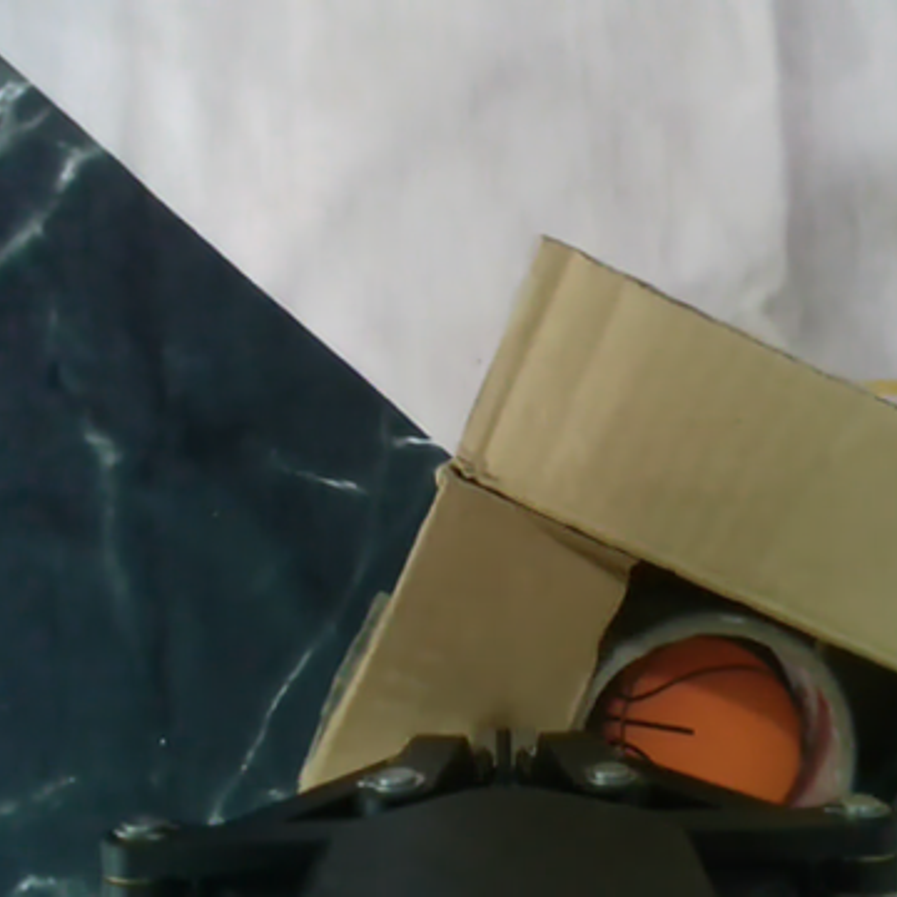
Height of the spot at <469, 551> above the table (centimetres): 14.2
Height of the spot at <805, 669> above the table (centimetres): 5.5
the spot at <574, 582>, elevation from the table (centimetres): 14.3
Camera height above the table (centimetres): 38.4
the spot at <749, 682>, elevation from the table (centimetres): 5.2
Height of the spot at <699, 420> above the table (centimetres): 15.7
